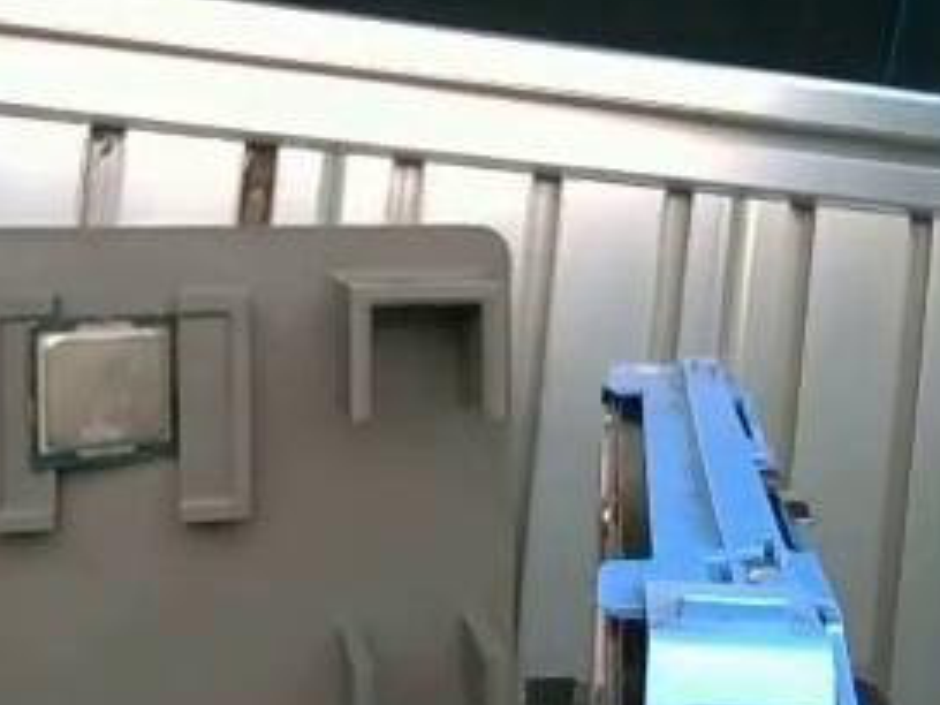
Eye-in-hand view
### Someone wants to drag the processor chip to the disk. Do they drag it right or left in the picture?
right

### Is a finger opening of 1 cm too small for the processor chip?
yep

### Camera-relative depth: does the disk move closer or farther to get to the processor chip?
farther

